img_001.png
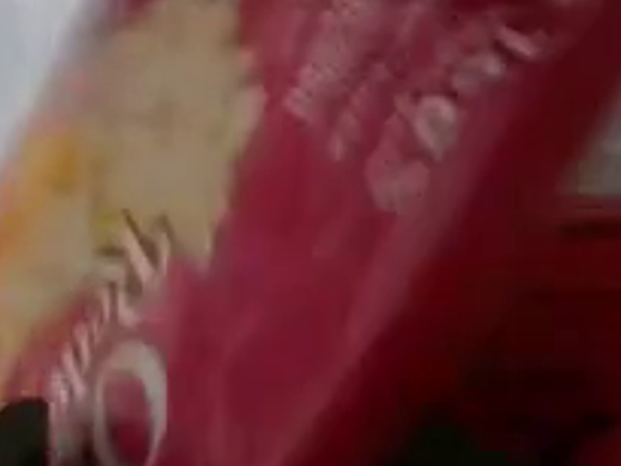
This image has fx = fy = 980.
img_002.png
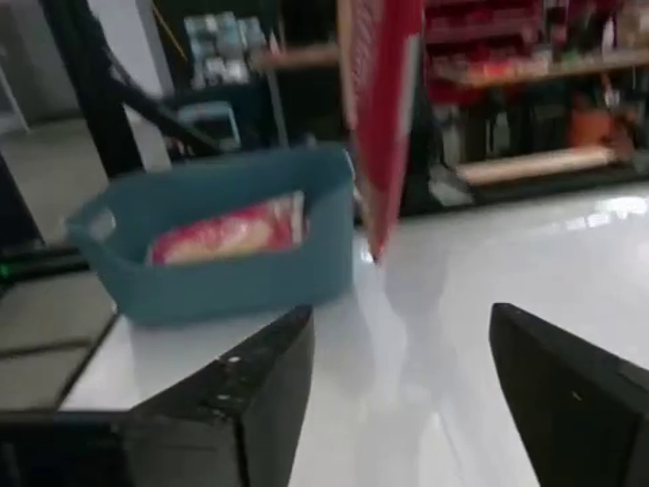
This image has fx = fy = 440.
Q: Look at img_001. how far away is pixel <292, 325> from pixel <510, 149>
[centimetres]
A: Around 2.2 cm.
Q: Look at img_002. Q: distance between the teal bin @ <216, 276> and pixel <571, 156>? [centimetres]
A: I'd say 58.6 cm.
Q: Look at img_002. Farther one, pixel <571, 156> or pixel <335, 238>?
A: Pixel <571, 156>, by depth.
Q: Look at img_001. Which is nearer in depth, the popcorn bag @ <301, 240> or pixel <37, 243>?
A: The popcorn bag @ <301, 240> is closer to the camera.
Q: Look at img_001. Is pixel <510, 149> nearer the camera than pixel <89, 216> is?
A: yep
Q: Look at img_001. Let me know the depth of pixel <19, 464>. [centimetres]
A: Around 8.2 cm.
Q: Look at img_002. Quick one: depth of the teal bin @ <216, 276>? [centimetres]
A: It's roughly 40.4 cm from the lens.
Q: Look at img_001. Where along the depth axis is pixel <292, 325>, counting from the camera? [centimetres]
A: Its depth is about 8.3 cm.
